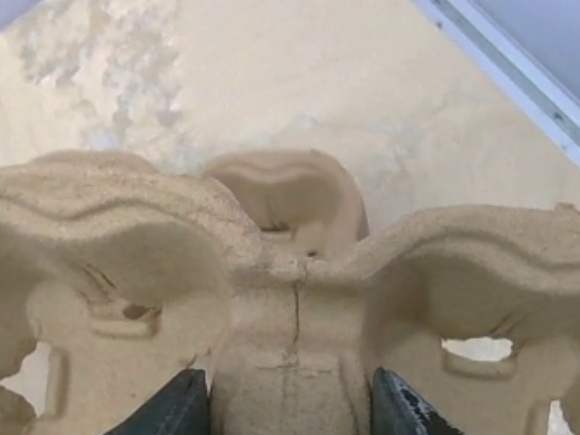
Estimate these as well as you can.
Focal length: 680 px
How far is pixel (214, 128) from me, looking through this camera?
~48.2 centimeters
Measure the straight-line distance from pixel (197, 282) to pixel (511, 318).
~7.6 centimeters
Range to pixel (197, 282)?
~16.7 centimeters
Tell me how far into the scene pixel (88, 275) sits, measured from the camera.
~16.6 centimeters
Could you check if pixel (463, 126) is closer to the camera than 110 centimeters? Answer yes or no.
yes
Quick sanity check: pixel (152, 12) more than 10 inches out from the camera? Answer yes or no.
yes
